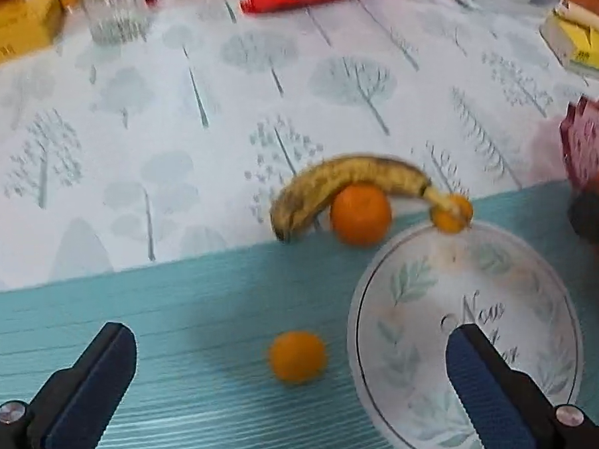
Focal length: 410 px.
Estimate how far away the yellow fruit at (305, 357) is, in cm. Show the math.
Physical size ≈ 3.5 cm
Opposite edges: (268, 357), (326, 357)
Apparent size = 326 - 268 = 58 px
Depth = focal length * physical size / apparent size = 410 * 3.5 / 58 = 24.7 cm
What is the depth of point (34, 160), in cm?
33.7
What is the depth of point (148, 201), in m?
0.317
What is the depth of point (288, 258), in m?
0.296
